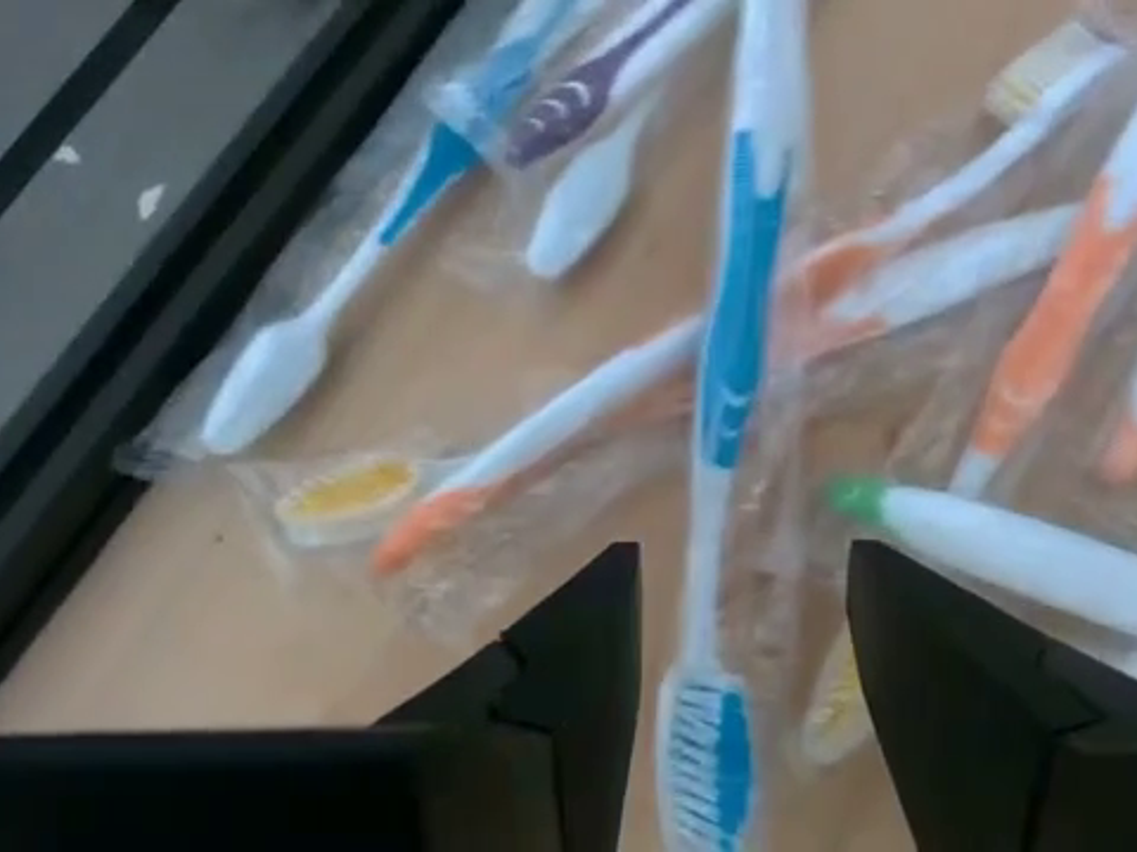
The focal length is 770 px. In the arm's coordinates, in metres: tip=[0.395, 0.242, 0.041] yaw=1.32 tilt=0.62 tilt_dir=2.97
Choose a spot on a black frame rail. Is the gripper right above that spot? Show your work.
Black frame rail: at (119, 356)
Where the gripper would land: (735, 587)
Gap right in the image: about -0.118 m
Gap up in the image: about 0.043 m
Image right, in the arm's axes = (cos(yaw), sin(yaw)) = (cos(1.32), sin(1.32)) = (0.248, 0.969)
Image up, in the arm's axes = (-sin(yaw), cos(yaw)) = (-0.969, 0.248)
Move = gap right * image right + gap up * image up = -0.118 * (0.248, 0.969) + 0.043 * (-0.969, 0.248) = (-0.071, -0.104) m
Goal = tip + move = (0.395, 0.242) + (-0.071, -0.104) = (0.324, 0.138) m
Length of the move = sqrt((-0.071)^2 + (-0.104)^2) = 0.126 m
Lined up (within 0.02 m)? 0.126 >= 0.02, so no
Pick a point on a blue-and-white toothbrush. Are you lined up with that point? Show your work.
Blue-and-white toothbrush: at (733, 356)
Where the gripper would land: (735, 587)
Gap right in the image: about 0.001 m
Gap up in the image: about 0.036 m
Image right, in the arm's axes = (cos(yaw), sin(yaw)) = (cos(1.32), sin(1.32)) = (0.248, 0.969)
Image up, in the arm's axes = (-sin(yaw), cos(yaw)) = (-0.969, 0.248)
Move = gap right * image right + gap up * image up = 0.001 * (0.248, 0.969) + 0.036 * (-0.969, 0.248) = (-0.035, 0.010) m
Goal = tip + move = (0.395, 0.242) + (-0.035, 0.010) = (0.360, 0.252) m
Length of the move = sqrt((-0.035)^2 + 0.010^2) = 0.036 m
Lined up (within 0.02 m)? 0.036 >= 0.02, so no
